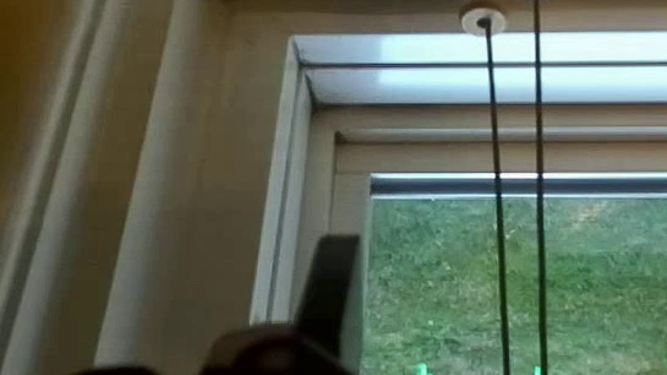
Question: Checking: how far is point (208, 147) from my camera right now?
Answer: 30.6 cm

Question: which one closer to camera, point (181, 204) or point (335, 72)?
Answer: point (181, 204)

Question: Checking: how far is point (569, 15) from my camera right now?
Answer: 31.6 cm

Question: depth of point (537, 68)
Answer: 30.1 cm

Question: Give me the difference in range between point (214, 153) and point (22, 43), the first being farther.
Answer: 5.4 cm

